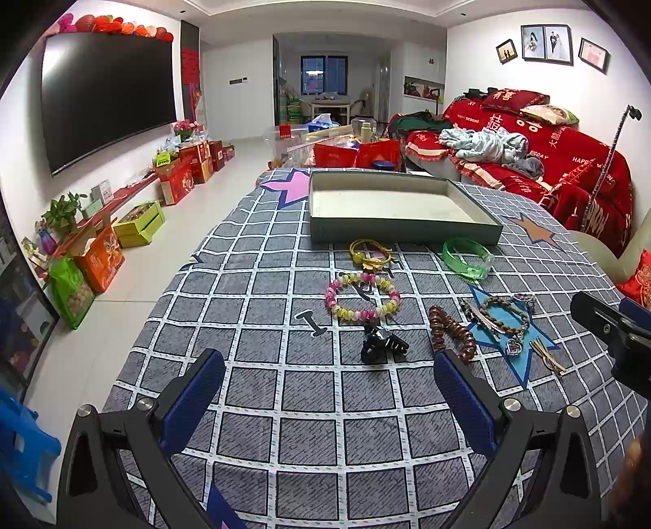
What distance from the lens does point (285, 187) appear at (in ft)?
1.562

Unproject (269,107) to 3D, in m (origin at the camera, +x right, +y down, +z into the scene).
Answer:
(-1.110, -3.203, 3.822)

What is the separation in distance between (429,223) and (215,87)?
16.800 ft

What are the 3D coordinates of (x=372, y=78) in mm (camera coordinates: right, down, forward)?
(1028, -4718, 4466)

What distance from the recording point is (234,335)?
20.5cm

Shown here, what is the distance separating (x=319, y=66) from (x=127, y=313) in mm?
6131

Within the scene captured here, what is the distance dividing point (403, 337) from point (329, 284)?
8.9 cm

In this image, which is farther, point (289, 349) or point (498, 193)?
point (498, 193)

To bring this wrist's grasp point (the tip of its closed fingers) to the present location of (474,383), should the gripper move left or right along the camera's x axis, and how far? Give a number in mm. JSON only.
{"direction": "right", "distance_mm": 53}

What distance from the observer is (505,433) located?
49 mm

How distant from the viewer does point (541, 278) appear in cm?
27.0

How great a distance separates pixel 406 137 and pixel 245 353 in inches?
112.92

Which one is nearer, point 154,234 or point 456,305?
point 456,305

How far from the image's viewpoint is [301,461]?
128 mm

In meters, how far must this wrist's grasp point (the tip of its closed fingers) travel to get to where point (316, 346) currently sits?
0.073

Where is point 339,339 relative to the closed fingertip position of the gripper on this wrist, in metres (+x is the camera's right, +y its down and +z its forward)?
(0.009, 0.016, 0.075)

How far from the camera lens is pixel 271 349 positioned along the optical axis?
0.196 m

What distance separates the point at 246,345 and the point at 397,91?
5.351 meters

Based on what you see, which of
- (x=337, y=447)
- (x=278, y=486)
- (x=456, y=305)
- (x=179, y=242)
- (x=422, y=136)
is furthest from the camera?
(x=422, y=136)

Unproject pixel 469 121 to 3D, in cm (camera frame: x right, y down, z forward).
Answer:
(151.2, -168.7, 198.2)

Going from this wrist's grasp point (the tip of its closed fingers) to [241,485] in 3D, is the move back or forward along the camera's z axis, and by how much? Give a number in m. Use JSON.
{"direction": "back", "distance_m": 0.020}

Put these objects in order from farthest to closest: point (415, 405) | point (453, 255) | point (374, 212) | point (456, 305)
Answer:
point (374, 212), point (453, 255), point (456, 305), point (415, 405)

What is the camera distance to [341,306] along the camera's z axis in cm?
23.6

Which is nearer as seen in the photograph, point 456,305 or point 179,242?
point 456,305

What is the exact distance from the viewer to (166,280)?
111.2 centimetres

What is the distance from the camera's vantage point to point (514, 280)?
265mm

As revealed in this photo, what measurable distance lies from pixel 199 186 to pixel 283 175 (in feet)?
7.085
